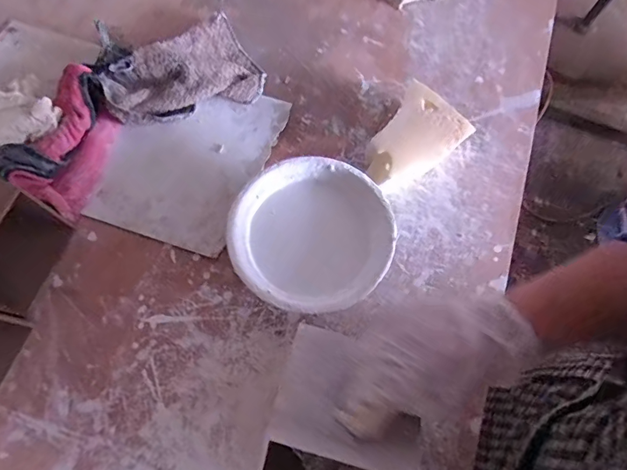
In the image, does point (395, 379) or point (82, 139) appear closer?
point (395, 379)

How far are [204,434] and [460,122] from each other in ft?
1.491

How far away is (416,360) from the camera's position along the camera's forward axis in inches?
11.69

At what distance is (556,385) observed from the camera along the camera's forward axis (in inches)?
18.05

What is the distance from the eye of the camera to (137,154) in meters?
0.528

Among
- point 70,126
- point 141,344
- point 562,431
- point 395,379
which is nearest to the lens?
point 395,379

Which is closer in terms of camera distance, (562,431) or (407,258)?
(562,431)

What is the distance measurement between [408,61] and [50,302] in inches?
21.77

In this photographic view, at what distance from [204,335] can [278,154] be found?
0.790 feet

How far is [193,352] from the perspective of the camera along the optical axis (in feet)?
1.515

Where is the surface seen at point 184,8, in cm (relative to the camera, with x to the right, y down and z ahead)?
(-19.2, -33.6, 63.7)

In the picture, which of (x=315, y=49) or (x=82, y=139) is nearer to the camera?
(x=82, y=139)

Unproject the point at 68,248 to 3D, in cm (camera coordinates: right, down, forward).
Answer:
(-28.0, 1.5, 49.2)

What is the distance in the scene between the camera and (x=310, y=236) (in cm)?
47.9

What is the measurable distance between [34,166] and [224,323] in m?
0.279

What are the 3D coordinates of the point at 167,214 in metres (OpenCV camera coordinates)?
(-0.174, -0.025, 0.514)

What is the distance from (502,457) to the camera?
1.525 ft

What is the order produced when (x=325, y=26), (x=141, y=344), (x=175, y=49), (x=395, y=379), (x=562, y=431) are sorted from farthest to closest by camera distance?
(x=325, y=26) → (x=175, y=49) → (x=141, y=344) → (x=562, y=431) → (x=395, y=379)

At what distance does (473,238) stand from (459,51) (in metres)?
0.288

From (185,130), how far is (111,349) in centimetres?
27.3

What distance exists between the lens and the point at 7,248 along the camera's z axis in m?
0.463

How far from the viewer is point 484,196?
537mm

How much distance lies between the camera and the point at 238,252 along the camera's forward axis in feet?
1.483
